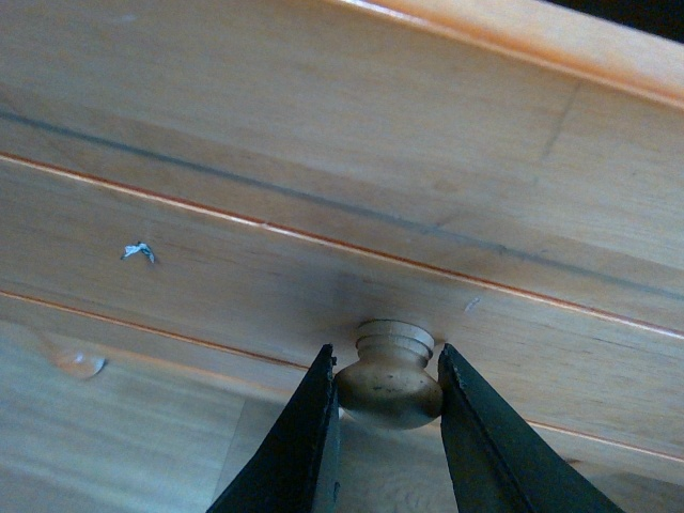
estimated depth of the drawer knob at column 390, row 376 (mm) = 84
depth to the surface at column 174, row 43 (mm) = 54
camera range to the surface at column 656, row 362 (mm) = 88
the surface at column 366, row 331 / the drawer knob at column 390, row 376 distance (mm) = 14
closest between the surface at column 366, row 331 and the surface at column 273, row 471 = surface at column 273, row 471
the surface at column 526, row 381 z-depth (mm) = 106
